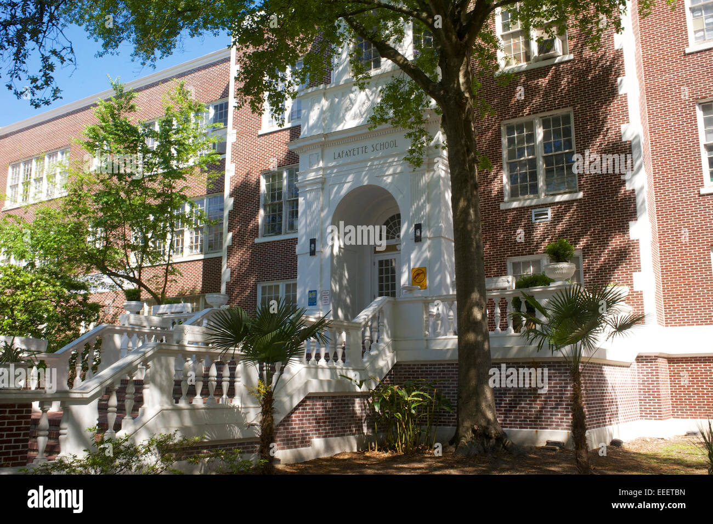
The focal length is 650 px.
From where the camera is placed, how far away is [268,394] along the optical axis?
848 cm

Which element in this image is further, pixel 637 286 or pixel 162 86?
pixel 162 86

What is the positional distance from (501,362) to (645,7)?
9.25m

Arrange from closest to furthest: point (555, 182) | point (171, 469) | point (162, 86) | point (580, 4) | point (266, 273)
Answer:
point (171, 469)
point (580, 4)
point (555, 182)
point (266, 273)
point (162, 86)

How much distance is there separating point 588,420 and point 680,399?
485cm

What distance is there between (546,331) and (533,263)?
7100 millimetres

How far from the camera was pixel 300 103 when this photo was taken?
2181 cm

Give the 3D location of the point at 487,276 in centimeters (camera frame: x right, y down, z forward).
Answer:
(349, 38, 1719)

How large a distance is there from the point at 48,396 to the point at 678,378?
13912 millimetres

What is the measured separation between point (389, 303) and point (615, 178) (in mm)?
6600

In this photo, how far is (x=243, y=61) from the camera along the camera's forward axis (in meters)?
15.9

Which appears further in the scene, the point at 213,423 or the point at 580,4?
the point at 580,4

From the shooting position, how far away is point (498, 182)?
17.4 m

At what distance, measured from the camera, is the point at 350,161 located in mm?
18375

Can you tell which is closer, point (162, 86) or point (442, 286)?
point (442, 286)

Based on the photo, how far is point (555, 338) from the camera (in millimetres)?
9219

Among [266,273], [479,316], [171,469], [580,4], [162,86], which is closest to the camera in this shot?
[171,469]

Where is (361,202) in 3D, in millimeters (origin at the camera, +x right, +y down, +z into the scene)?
(137, -1746, 19047)

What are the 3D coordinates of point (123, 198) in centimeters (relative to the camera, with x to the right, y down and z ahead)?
(-755, -206, 2095)

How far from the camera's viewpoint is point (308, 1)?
42.6 ft

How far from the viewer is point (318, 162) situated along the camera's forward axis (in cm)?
1903

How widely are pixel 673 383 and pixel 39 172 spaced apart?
2802 centimetres

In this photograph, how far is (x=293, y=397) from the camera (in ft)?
36.2
